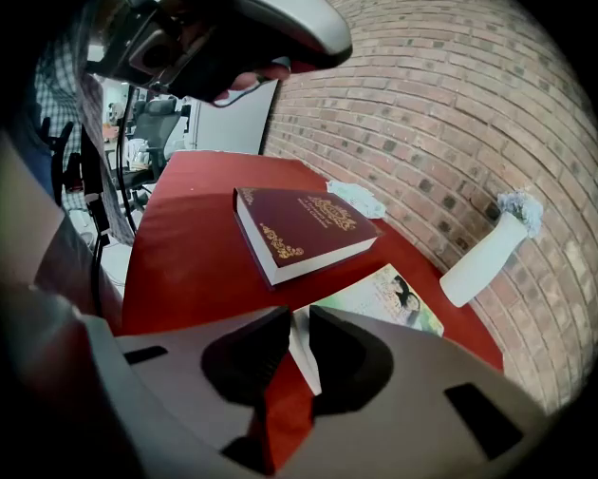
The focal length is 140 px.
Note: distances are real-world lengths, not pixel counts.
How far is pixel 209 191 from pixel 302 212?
192 mm

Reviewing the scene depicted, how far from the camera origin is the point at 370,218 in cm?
38.4

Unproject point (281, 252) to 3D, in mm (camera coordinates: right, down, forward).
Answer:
(-16, 12, 129)

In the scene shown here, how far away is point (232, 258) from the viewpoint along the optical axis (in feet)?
0.508

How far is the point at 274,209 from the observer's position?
18.0 cm

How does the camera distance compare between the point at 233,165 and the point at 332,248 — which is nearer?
the point at 332,248

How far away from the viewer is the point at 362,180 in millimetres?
495

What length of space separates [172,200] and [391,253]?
1.465 feet

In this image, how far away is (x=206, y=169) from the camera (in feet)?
1.030

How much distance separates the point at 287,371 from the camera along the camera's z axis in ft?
0.310

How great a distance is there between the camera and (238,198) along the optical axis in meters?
0.188

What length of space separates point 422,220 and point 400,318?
1.170 feet

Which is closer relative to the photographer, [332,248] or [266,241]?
[266,241]

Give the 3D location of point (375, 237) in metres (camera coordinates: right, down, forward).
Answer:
(0.125, -0.004, 0.219)

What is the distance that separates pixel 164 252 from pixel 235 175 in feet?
0.917

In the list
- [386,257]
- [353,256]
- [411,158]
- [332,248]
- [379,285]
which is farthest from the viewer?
[411,158]

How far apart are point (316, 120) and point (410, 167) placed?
531mm

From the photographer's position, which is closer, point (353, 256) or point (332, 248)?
point (332, 248)

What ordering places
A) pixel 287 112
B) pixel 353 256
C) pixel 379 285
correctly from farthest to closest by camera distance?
pixel 287 112 > pixel 353 256 > pixel 379 285

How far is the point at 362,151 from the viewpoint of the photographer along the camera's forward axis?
0.469 meters

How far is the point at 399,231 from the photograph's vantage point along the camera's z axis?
418 millimetres

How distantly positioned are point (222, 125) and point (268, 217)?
1082 millimetres

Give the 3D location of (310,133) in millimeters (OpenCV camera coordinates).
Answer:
(64, -561, 654)
